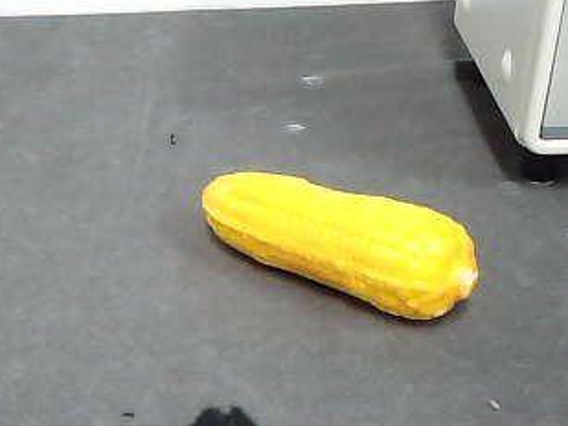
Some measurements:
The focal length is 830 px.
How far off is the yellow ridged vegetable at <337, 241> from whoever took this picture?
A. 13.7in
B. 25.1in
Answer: A
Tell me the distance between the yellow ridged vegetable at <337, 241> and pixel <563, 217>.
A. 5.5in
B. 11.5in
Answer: A
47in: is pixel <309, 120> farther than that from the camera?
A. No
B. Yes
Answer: A
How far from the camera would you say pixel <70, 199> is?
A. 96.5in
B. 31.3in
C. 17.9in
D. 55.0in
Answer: C
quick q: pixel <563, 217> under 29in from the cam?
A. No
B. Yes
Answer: B
